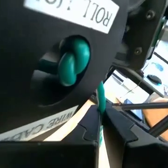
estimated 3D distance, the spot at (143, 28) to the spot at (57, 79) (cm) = 8
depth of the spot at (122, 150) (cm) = 6
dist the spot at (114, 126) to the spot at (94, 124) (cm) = 1
